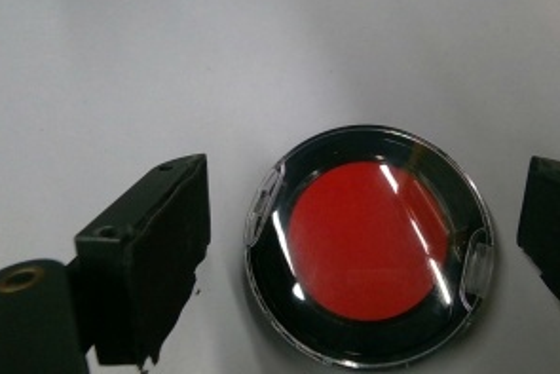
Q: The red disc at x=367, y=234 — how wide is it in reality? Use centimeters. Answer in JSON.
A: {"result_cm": 3.9}
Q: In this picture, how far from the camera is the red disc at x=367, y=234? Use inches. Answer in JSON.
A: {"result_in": 4.1}
